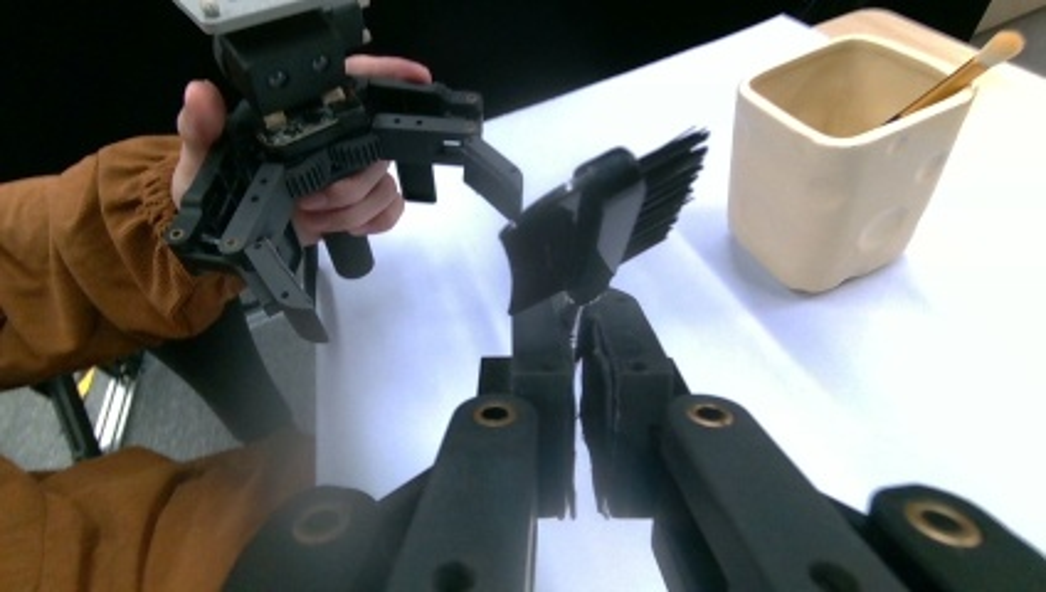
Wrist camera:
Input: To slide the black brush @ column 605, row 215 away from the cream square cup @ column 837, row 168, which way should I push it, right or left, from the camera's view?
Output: left
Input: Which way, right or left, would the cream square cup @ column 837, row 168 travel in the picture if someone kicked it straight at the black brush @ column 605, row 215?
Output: left
